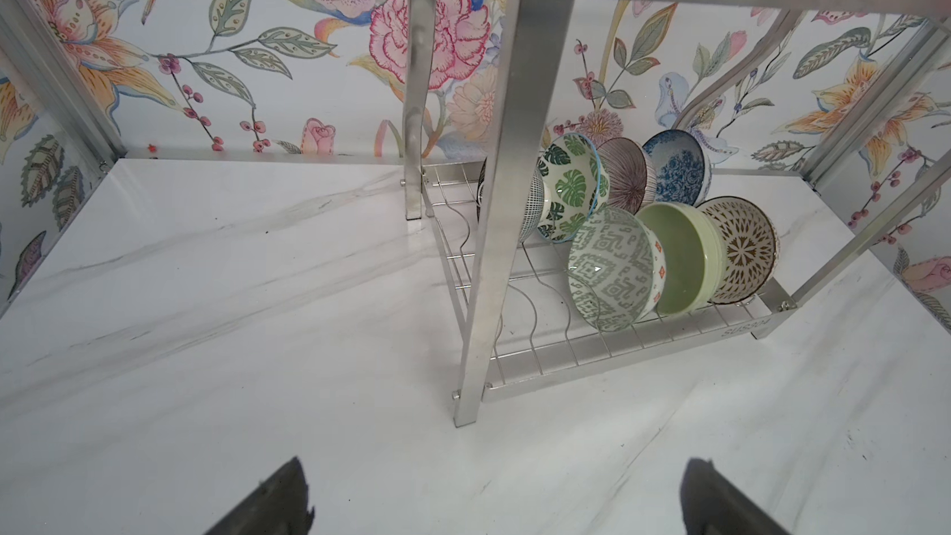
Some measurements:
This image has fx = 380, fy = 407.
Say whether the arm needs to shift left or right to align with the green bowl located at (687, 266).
Going by the photo, right.

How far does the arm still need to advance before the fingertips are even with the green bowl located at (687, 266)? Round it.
Still 28 cm.

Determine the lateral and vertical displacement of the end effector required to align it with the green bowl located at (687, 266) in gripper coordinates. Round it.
Go 19 cm right and 8 cm down.

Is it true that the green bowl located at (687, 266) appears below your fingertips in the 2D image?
No.

